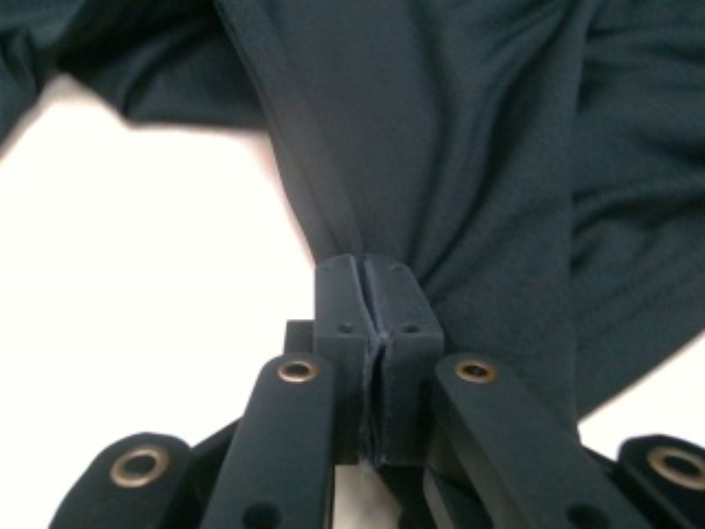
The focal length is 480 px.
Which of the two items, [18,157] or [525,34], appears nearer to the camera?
[18,157]

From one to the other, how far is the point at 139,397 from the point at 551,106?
0.146 meters

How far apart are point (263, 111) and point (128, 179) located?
4.1cm

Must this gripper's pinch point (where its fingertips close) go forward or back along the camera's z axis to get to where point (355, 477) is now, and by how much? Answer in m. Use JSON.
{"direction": "back", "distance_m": 0.024}

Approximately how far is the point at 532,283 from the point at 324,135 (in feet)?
0.210

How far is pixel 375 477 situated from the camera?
9.0 centimetres

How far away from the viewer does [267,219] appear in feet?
0.404

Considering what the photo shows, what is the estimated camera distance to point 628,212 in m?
0.145

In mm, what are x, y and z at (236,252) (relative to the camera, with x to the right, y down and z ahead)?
(-31, -3, 124)

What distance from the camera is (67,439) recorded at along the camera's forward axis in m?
0.100

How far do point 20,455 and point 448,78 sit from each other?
154 millimetres

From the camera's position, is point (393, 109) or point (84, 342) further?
point (393, 109)

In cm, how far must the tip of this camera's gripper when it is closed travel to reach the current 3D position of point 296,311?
1.5

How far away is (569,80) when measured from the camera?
0.167 m

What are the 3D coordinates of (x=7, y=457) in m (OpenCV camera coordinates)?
(-0.074, 0.042, 0.097)

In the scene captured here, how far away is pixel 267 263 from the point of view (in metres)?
0.124

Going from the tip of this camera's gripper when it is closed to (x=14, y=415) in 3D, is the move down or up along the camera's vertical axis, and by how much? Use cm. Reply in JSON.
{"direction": "down", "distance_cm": 2.6}

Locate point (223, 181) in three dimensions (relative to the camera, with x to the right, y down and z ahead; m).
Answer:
(-0.036, -0.023, 0.131)

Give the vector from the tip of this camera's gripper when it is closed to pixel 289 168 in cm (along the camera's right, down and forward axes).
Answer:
(-1.6, -3.2, 0.6)

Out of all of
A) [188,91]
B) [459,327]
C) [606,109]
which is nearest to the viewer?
[459,327]

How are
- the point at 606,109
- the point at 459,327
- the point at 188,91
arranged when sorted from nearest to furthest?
the point at 459,327 → the point at 188,91 → the point at 606,109

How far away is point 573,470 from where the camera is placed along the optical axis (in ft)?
0.179

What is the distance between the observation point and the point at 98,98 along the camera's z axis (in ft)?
0.391

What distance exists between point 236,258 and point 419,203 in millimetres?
49

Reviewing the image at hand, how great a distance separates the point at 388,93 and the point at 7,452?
0.434ft

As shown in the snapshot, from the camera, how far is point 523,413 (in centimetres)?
6.4

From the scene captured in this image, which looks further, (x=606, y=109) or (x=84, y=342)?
(x=606, y=109)
